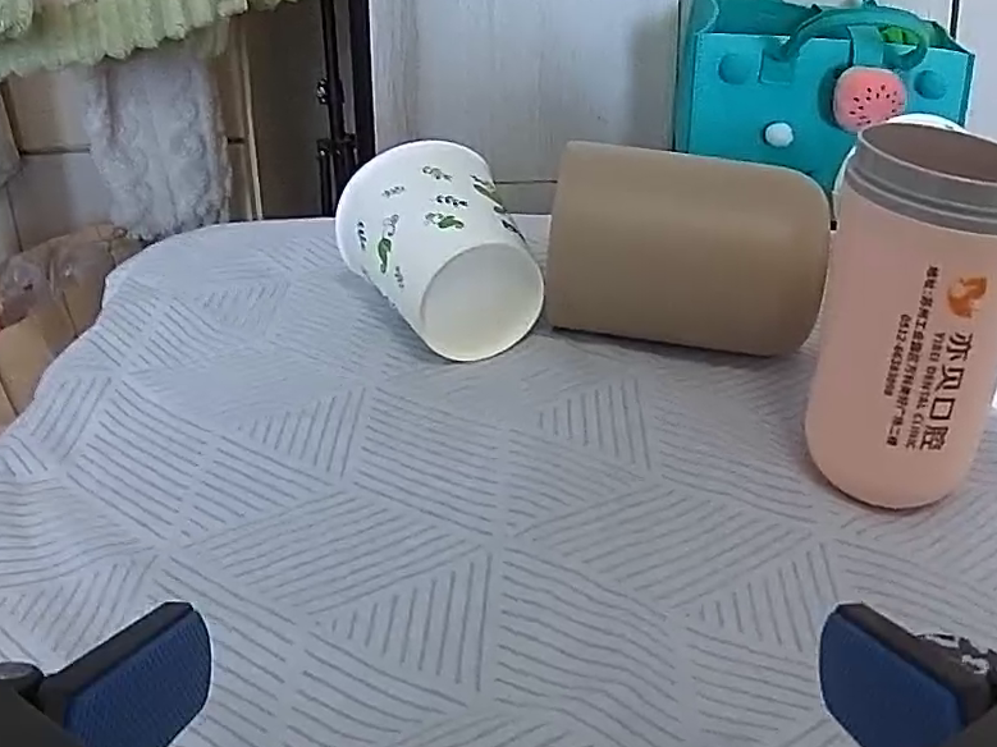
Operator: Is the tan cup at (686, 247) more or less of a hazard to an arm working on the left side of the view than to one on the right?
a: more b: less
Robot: b: less
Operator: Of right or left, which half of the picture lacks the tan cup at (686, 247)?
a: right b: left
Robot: b: left
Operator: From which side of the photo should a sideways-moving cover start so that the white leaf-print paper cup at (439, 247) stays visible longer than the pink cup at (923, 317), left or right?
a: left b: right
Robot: b: right
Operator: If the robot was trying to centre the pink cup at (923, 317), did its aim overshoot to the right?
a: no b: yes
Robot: a: no
